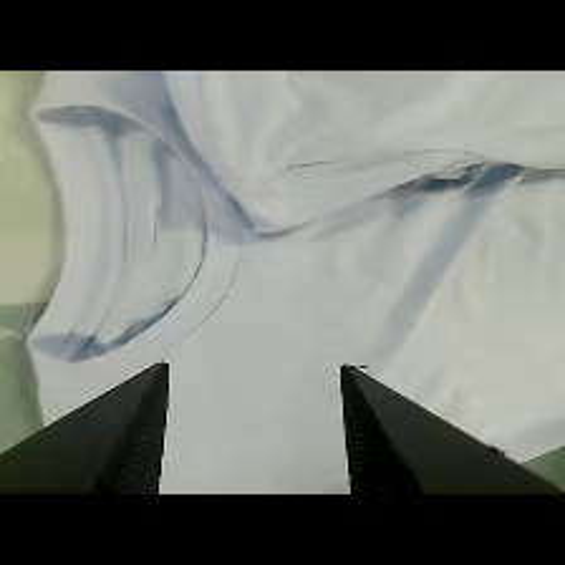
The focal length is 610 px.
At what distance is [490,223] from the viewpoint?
45.4 centimetres

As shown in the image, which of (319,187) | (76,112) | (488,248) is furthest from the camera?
(488,248)

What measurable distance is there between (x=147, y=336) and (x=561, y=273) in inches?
14.06

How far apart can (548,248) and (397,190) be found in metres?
0.17

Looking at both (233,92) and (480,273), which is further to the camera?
(480,273)

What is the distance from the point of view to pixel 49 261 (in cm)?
31.9

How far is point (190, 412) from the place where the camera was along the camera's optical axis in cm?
39.4

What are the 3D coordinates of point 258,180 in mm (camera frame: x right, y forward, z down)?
(-3, 357, -66)

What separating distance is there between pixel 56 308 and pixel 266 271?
0.417 feet

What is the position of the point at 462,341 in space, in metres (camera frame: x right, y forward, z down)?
(0.160, 0.488, 0.040)

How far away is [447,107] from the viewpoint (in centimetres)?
40.0

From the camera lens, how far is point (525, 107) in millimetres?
431

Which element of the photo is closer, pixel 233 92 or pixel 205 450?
pixel 233 92

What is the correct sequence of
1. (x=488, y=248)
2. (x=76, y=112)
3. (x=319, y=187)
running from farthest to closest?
(x=488, y=248), (x=319, y=187), (x=76, y=112)

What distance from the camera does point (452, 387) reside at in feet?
1.64

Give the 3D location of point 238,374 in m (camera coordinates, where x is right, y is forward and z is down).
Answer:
(-0.016, 0.400, 0.054)

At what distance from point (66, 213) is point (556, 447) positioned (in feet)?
1.72

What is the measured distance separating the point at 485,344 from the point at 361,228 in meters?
0.18

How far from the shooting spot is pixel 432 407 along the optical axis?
0.50 metres

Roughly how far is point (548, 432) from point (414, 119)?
36.2 centimetres

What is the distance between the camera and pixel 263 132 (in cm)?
34.7

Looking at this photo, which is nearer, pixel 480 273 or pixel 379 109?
pixel 379 109

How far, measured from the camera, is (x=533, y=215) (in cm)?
47.2
